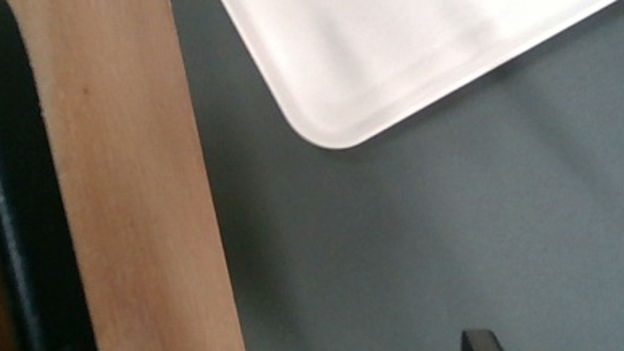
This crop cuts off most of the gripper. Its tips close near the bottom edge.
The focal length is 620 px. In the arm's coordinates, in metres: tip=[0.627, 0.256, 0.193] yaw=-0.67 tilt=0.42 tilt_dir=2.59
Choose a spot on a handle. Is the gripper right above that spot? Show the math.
Handle: at (15, 195)
Spot straight below the gripper: (449, 161)
Error right in the image ~ -0.024 m
Error up in the image ~ 0.048 m (measured parallel to the ground, though from here the point appears below the landing spot)
Image right, in the arm's axes = (cos(yaw), sin(yaw)) = (cos(-0.67), sin(-0.67)) = (0.784, -0.621)
Image up, in the arm's axes = (-sin(yaw), cos(yaw)) = (0.621, 0.784)
Move = error right * image right + error up * image up = -0.024 * (0.784, -0.621) + 0.048 * (0.621, 0.784) = (0.011, 0.053) m
Goal = tip + move = (0.627, 0.256) + (0.011, 0.053) = (0.638, 0.309) m
Length of the move = sqrt(0.011**2 + 0.053**2) = 0.054 m
Lined up (within 0.02 m)? 0.054 >= 0.02, so no
